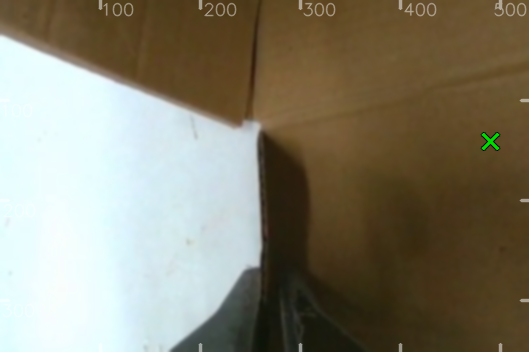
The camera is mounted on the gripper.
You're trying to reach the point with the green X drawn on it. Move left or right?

right

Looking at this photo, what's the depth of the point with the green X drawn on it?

4.5 in

